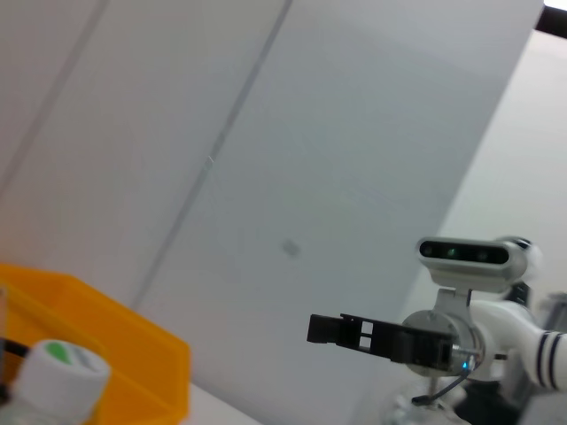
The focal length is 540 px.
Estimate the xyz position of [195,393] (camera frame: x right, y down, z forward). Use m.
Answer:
(-0.126, 0.274, 0.830)

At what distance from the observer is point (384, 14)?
0.92m

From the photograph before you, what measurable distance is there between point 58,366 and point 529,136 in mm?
2431

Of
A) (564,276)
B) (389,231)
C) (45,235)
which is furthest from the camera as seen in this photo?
(564,276)

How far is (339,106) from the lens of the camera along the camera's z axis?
0.91 m

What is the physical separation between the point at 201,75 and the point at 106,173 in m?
0.22

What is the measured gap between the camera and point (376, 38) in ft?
3.01

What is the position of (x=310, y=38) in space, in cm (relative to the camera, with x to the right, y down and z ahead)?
(5.7, -30.6, 94.1)

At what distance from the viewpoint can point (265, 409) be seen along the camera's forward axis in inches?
34.26

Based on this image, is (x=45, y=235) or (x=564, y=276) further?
(x=564, y=276)

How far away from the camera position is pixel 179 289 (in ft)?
3.02

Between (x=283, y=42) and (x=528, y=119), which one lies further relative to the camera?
(x=528, y=119)

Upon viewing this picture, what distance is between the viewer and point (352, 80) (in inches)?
36.07

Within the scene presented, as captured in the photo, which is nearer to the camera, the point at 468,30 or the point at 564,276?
the point at 468,30

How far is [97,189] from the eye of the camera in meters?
0.69

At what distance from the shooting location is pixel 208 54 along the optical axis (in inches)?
31.21

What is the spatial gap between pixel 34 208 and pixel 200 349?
407 mm

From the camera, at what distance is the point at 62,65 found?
0.55 m

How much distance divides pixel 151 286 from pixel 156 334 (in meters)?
0.36

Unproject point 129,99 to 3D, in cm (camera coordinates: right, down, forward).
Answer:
(-18.2, -14.2, 66.9)

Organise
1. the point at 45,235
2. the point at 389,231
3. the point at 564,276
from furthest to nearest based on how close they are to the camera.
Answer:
the point at 564,276 > the point at 389,231 > the point at 45,235

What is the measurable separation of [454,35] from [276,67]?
0.30 m

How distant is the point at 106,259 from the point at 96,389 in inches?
23.61
